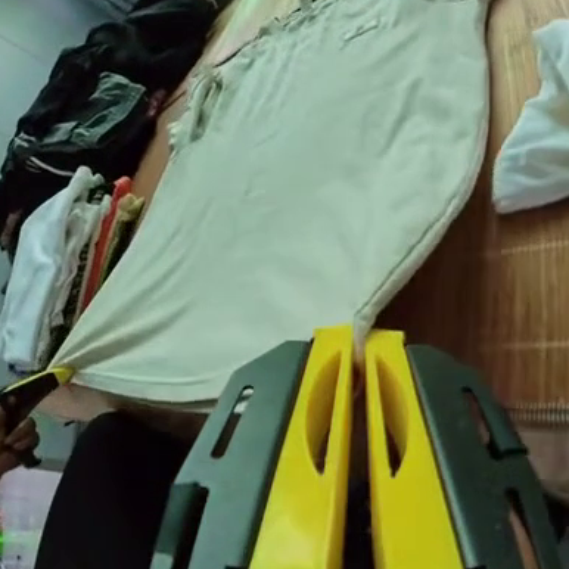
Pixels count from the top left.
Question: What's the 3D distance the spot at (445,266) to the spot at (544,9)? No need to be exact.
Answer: 0.30m.

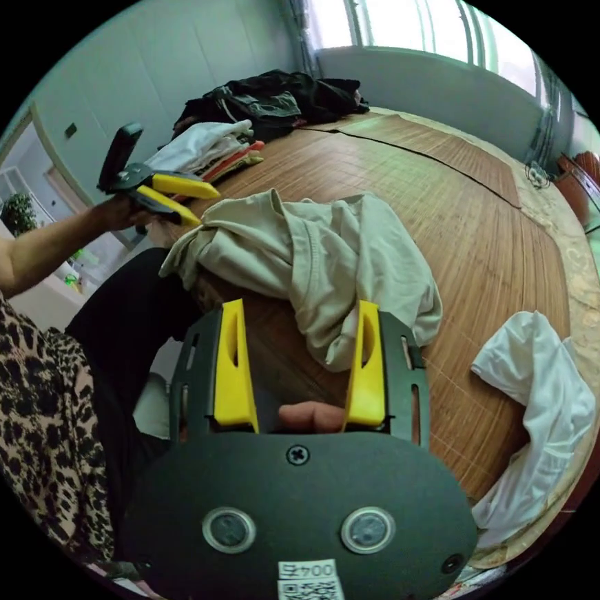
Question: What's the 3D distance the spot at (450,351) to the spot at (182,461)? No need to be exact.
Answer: 0.28m.

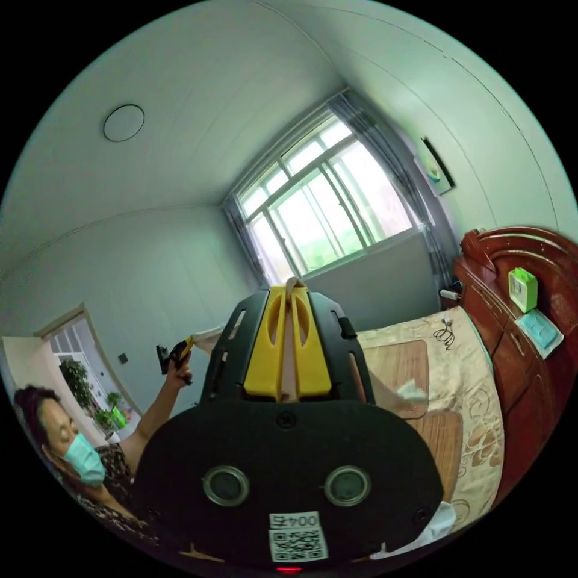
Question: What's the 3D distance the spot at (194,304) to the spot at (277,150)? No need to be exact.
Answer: 2.51m.

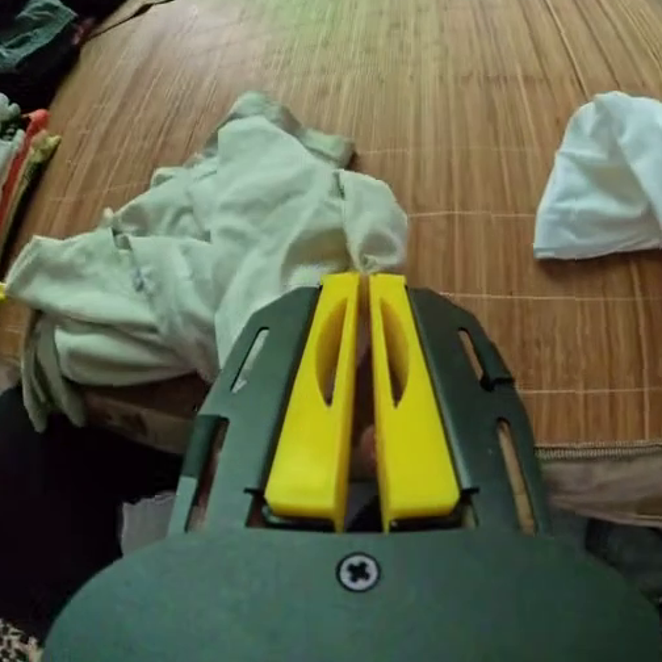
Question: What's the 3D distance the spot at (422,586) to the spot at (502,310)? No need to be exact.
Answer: 0.23m.

